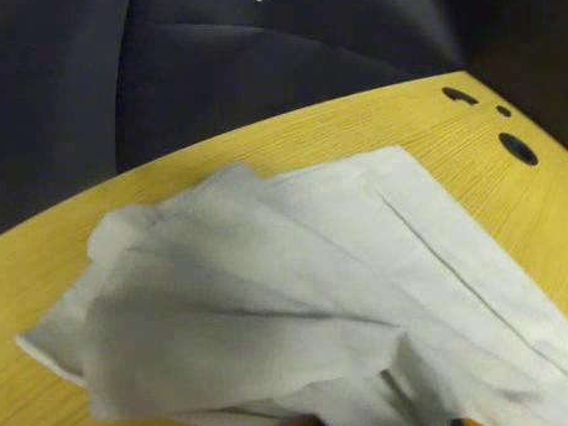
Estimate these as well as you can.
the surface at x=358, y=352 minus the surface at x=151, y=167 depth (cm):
-5.5
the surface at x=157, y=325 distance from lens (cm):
13.1
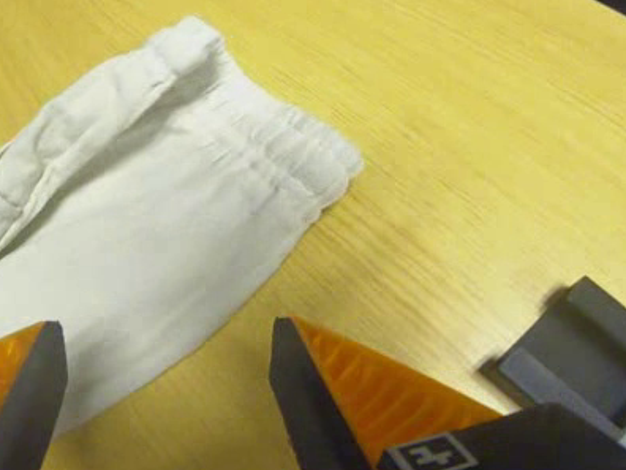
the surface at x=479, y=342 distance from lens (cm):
20.3
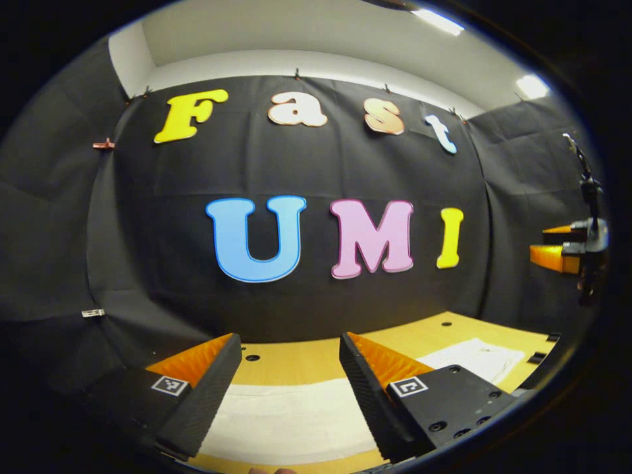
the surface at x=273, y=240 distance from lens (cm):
64.2
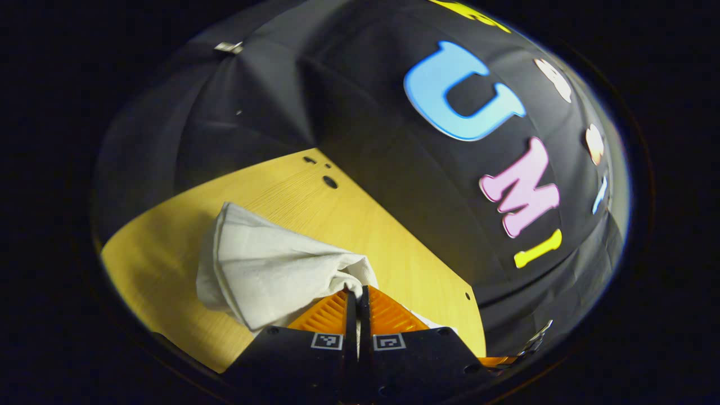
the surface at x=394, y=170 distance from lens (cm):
53.9
